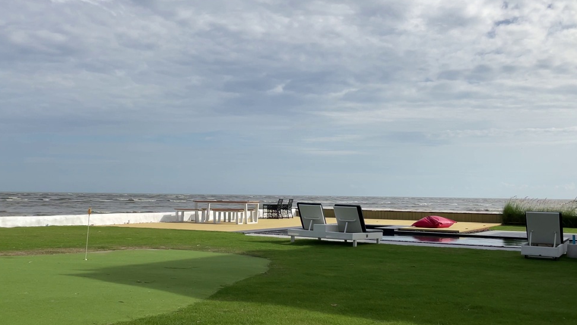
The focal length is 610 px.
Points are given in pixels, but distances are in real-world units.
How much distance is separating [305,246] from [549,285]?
5906 mm

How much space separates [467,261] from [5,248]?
832 centimetres

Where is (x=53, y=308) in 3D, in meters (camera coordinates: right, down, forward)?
(-2.12, 1.31, 5.45)

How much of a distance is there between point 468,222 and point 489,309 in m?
18.6

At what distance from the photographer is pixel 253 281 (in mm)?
7495

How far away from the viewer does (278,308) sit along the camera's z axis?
5.72 m

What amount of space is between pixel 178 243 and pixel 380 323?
27.5 ft

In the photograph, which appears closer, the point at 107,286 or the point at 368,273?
the point at 107,286

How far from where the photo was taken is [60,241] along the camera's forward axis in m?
12.9

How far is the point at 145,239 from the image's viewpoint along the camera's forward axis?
13813 millimetres

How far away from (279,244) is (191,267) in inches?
176

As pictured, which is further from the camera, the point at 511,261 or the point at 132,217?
the point at 132,217

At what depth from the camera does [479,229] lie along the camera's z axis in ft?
61.8

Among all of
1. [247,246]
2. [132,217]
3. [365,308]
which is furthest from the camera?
[132,217]

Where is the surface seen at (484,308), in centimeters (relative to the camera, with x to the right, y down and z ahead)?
(190, 142, 603)

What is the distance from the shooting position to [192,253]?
431 inches

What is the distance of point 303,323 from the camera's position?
5.11 metres

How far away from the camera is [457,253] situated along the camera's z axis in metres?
11.7

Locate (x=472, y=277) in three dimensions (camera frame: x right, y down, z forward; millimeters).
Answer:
(2480, 1553, 8335)

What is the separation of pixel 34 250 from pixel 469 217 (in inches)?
722

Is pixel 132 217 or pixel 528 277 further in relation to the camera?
pixel 132 217

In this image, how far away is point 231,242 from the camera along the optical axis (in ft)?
44.3

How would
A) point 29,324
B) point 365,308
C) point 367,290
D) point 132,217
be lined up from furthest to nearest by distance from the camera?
point 132,217 → point 367,290 → point 365,308 → point 29,324
